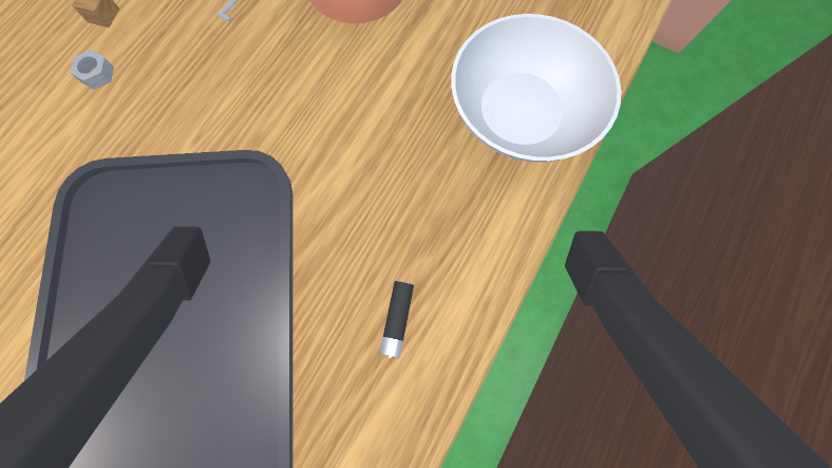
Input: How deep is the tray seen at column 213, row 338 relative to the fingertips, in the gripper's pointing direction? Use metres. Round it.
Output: Something like 0.10 metres.
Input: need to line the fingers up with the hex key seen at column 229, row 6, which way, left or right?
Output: Left, judging by the image.
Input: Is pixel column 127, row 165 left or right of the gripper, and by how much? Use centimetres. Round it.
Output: My estimate is 20 centimetres to the left.
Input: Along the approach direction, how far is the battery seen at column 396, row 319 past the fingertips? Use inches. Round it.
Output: That'd be 4 inches.
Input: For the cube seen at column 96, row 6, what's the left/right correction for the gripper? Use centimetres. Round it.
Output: For the cube seen at column 96, row 6: 25 centimetres to the left.
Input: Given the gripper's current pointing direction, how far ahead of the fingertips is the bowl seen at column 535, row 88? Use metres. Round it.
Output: It's 0.25 metres.
